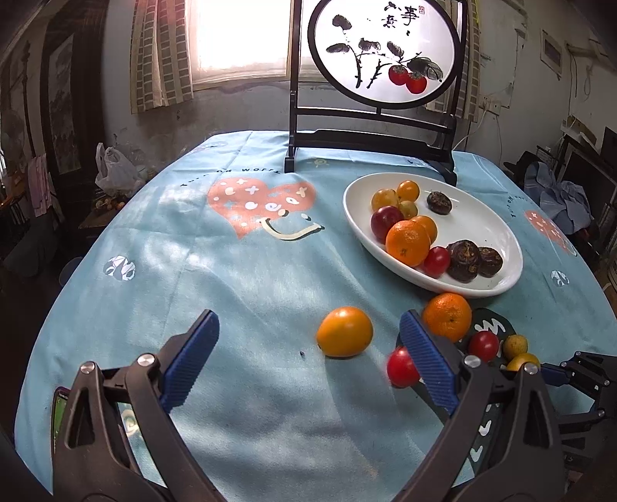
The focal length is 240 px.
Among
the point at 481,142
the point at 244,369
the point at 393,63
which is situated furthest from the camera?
the point at 481,142

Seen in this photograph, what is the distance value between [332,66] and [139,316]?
20.00 inches

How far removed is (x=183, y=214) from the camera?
281mm

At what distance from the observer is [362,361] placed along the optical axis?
0.166m

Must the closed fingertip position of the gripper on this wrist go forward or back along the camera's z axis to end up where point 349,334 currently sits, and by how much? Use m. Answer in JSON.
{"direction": "forward", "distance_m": 0.025}

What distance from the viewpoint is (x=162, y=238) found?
0.822ft

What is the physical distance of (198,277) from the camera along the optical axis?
0.707 feet

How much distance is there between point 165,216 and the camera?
0.274 meters

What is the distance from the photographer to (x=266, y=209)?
308 mm

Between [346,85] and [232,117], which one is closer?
[346,85]

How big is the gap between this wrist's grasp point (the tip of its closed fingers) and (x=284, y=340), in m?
0.065

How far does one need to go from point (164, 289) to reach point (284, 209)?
177 millimetres

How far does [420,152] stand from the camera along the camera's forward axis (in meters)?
0.457

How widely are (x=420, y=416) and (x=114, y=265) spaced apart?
0.337 m

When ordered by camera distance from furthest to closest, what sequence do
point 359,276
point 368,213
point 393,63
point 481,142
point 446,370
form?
point 481,142 > point 393,63 > point 368,213 > point 359,276 > point 446,370

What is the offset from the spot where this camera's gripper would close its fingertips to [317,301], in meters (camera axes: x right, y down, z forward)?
(0.008, 0.015, 0.075)

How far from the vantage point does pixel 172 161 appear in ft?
3.491

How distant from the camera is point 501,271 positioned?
0.221 meters

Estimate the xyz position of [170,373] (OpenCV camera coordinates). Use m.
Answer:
(-0.048, 0.045, 0.063)

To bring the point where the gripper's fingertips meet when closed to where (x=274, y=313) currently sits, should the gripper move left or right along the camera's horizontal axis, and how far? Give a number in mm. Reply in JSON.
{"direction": "left", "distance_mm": 29}

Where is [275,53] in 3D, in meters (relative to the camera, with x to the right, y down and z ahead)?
(-0.150, -0.857, 0.804)

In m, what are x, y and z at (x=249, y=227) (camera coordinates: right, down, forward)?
(-0.070, -0.021, 0.276)

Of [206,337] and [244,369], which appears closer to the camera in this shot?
[206,337]

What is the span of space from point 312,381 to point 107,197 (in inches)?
45.81

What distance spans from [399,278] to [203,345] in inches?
7.87

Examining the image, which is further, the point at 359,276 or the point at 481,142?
the point at 481,142

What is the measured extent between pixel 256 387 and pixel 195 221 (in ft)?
0.703
